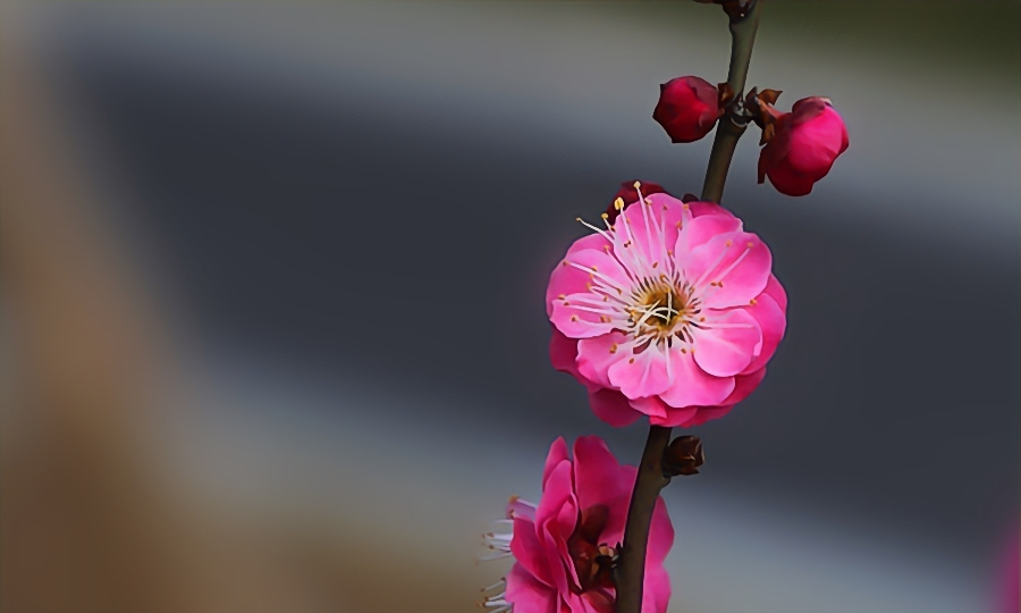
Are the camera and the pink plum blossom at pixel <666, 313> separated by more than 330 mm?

No

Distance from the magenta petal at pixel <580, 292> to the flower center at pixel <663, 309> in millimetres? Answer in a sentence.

That's roughly 9 mm.

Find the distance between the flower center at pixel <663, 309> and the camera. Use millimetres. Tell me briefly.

152 mm or so.

